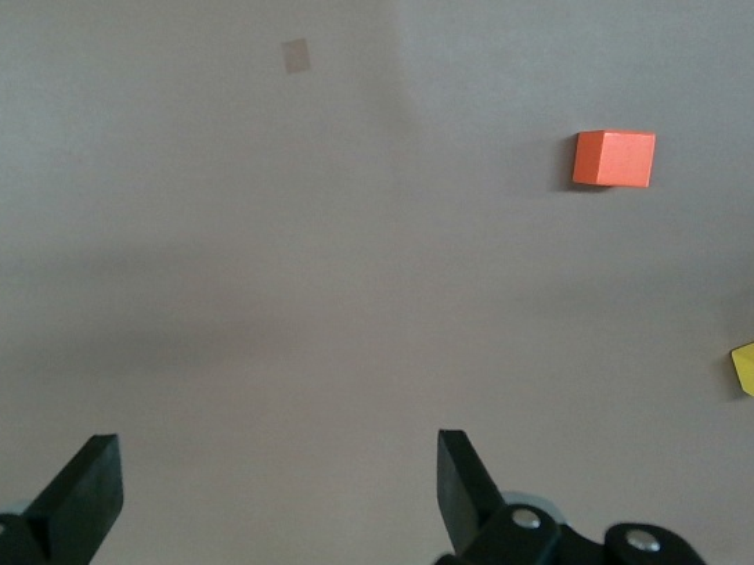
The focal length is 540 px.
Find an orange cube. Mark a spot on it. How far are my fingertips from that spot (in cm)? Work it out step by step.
Where the fingertips would meet: at (282, 441), depth ≈ 16.4 cm
Orange cube: at (613, 157), depth ≈ 47.7 cm
Ahead = object depth - fingertip depth = 47.7 - 16.4 = 31.3 cm
Right of the fingertips ≈ 27.7 cm
Down from the fingertips ≈ -13.5 cm
Total distance = √(ahead² + right² + down²) = √(31.3² + 27.7² + (-13.5)²) = 43.9 cm
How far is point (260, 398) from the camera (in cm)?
56.5
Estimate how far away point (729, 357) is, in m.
0.560
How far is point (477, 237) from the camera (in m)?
0.538
